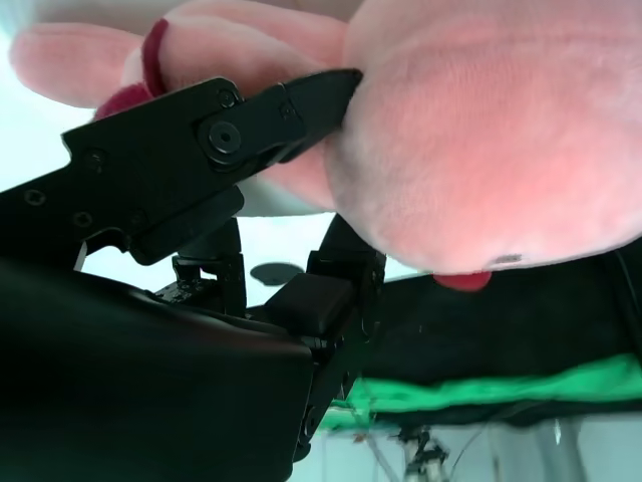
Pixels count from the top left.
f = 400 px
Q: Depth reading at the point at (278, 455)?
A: around 7.9 cm
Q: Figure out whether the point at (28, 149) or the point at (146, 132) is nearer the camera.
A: the point at (146, 132)
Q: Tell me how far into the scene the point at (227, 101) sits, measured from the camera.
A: around 7.6 cm
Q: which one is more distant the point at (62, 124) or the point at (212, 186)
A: the point at (62, 124)
